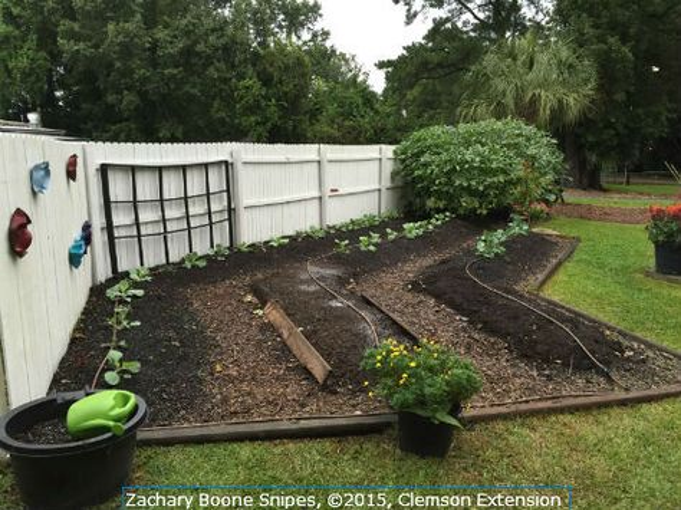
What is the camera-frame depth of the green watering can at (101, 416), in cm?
234.6
